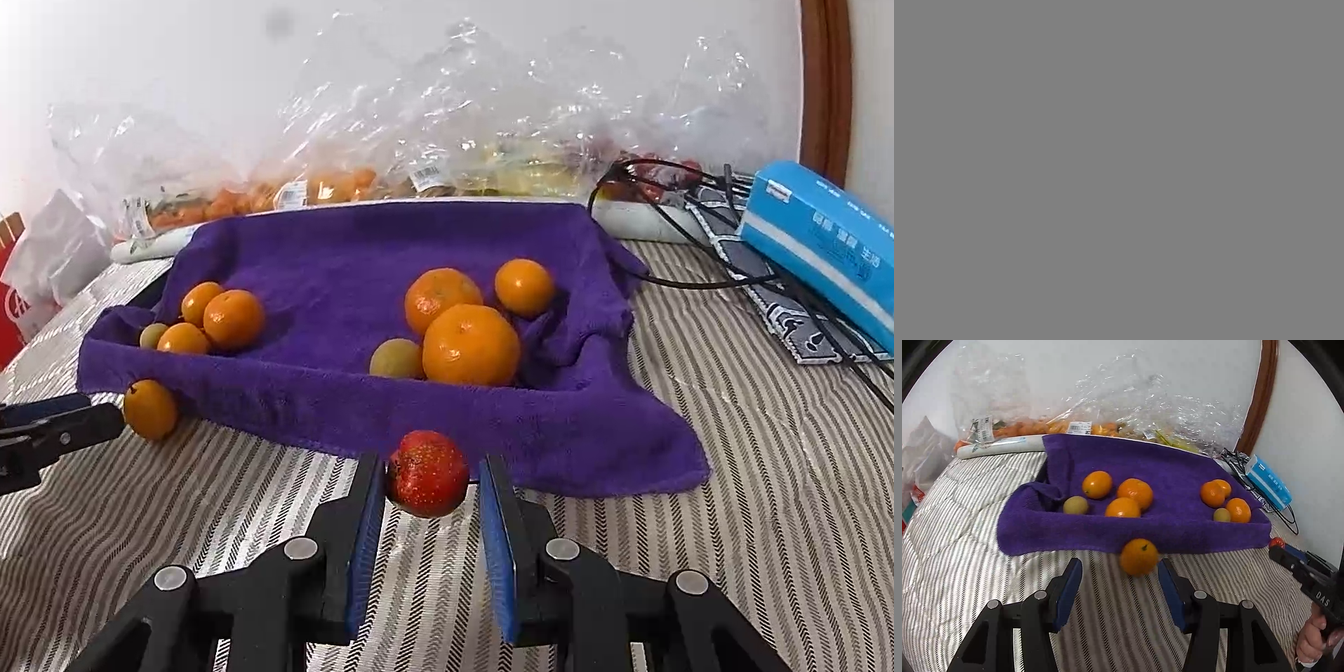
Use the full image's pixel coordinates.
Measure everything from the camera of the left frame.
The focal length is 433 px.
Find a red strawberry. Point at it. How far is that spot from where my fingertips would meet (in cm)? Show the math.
Where the fingertips would meet: pixel (435, 476), depth ≈ 12.9 cm
Red strawberry: pixel (427, 472), depth ≈ 10.9 cm
Ahead = object depth - fingertip depth = 10.9 - 12.9 = -2.0 cm
Right of the fingertips ≈ -0.2 cm
Down from the fingertips ≈ -0.6 cm
Straight-line distance = √(ahead² + right² + down²) = √((-2.0)² + (-0.2)² + (-0.6)²) = 2.1 cm
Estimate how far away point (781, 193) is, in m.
0.197
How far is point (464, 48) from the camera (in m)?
0.384
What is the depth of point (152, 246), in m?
0.435
